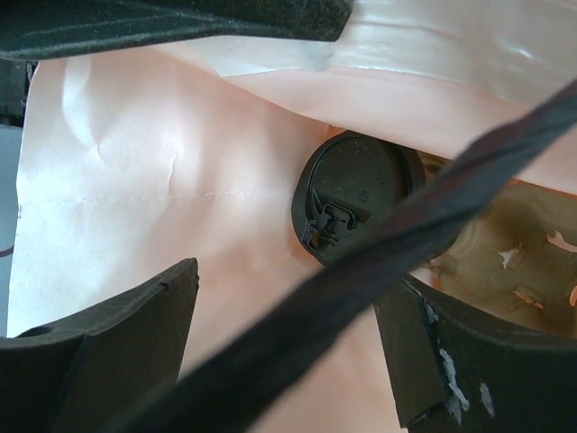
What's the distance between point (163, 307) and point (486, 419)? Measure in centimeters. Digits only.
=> 8.6
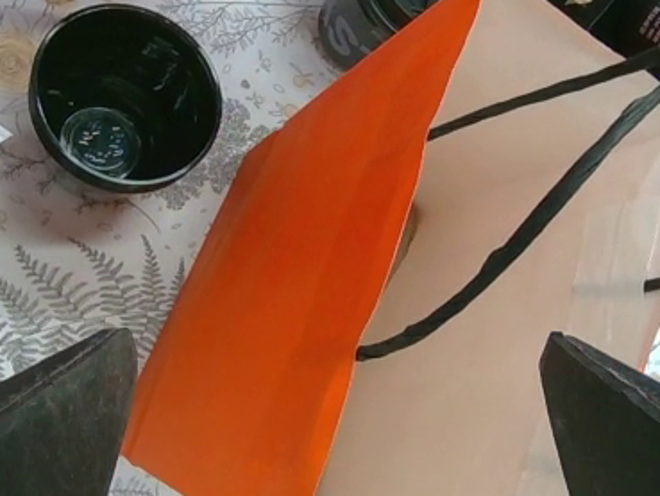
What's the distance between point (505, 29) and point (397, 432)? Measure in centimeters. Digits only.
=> 20.2
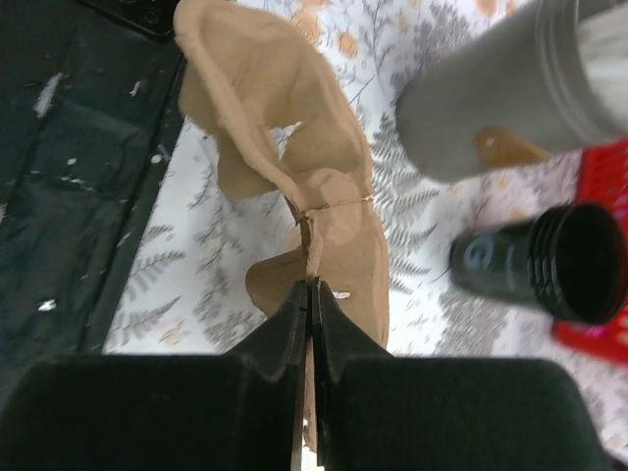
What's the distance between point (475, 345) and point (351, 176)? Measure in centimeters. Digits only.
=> 25.9
